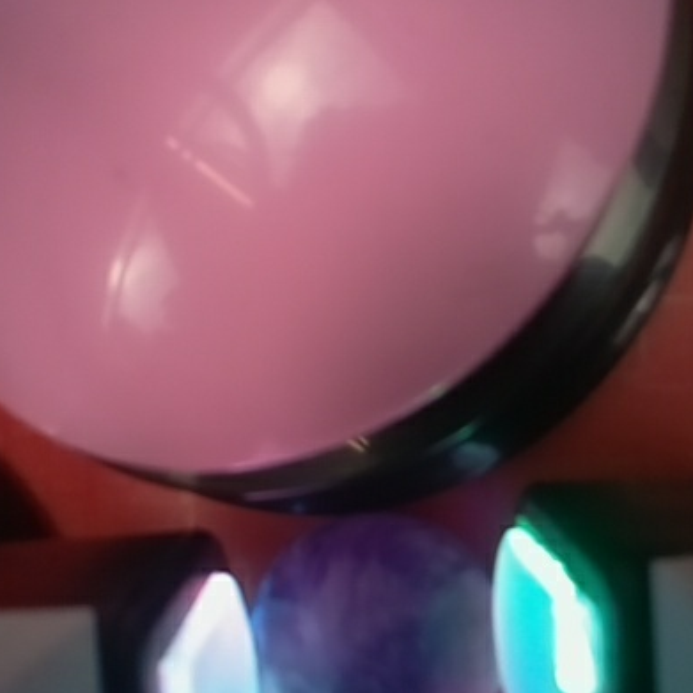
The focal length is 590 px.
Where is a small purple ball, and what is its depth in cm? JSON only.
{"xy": [371, 621], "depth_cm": 5.0}
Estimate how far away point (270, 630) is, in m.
0.054
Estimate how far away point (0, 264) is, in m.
0.045
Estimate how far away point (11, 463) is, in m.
0.085
